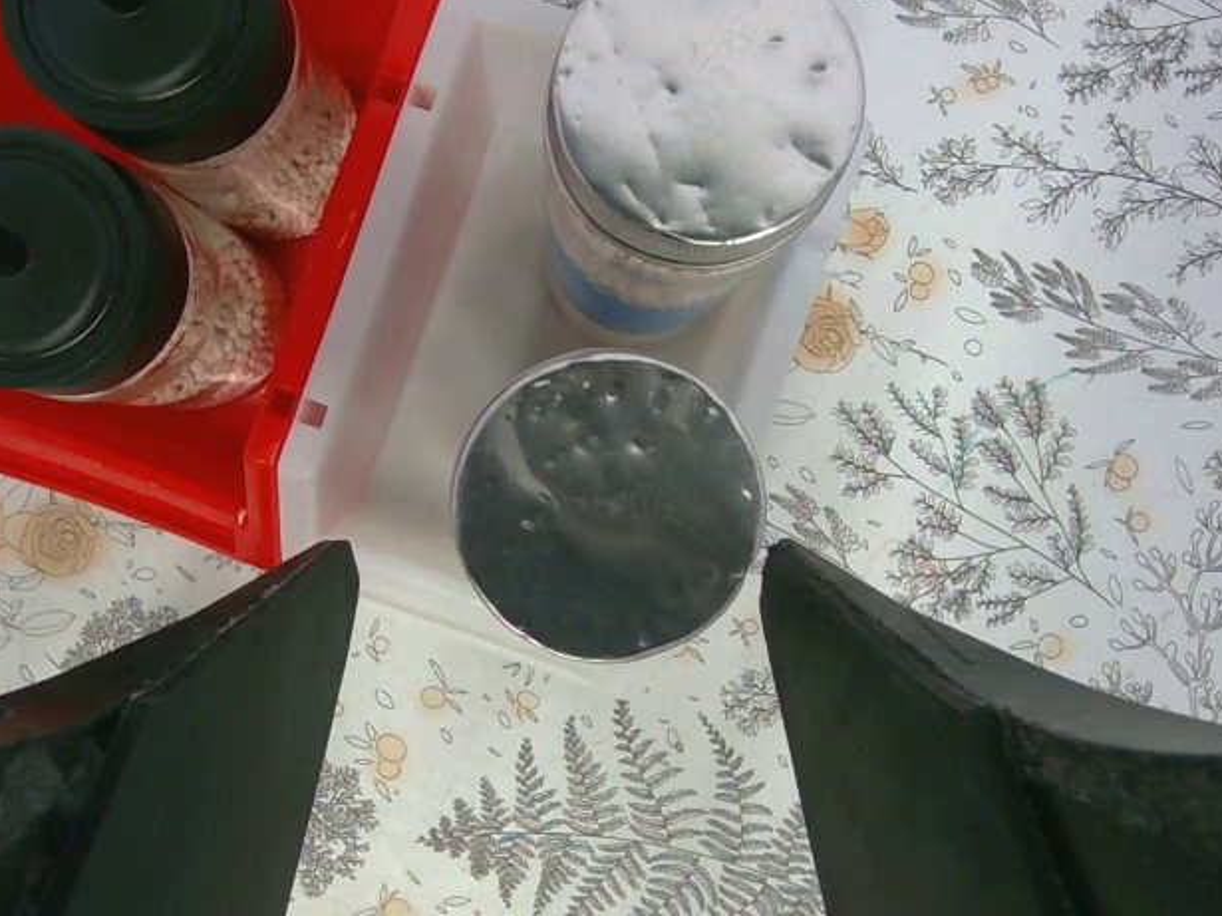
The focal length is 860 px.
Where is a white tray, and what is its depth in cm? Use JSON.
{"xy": [448, 320], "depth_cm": 30.4}
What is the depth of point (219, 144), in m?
0.214
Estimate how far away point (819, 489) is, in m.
0.307
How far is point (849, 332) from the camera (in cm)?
30.7
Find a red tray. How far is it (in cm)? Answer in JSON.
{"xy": [173, 467], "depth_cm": 26.8}
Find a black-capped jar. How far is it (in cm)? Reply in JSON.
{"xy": [126, 314], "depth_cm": 19.9}
